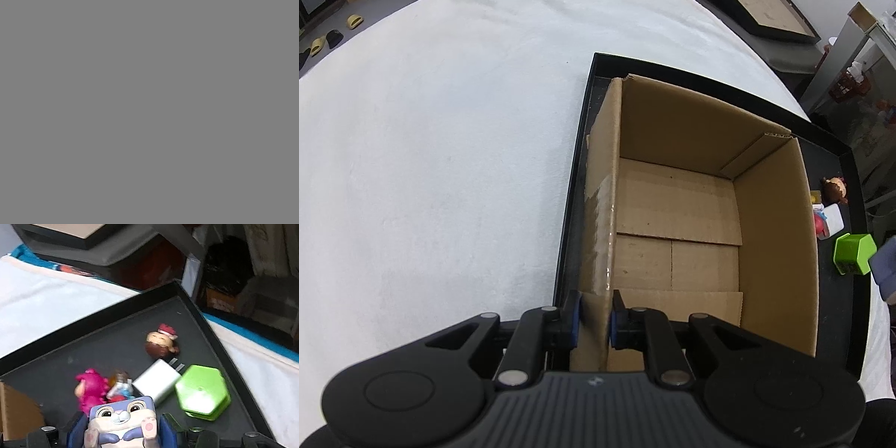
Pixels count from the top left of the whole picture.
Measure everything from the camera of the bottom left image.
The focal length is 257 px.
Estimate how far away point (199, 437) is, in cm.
9.1
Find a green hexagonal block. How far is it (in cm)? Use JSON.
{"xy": [202, 392], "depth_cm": 24.5}
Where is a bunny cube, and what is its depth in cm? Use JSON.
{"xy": [124, 438], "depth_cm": 12.1}
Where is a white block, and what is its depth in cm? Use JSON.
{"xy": [155, 385], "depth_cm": 30.1}
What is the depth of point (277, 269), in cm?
52.5
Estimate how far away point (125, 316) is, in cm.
39.3
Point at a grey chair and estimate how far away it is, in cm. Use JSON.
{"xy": [105, 250], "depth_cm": 58.3}
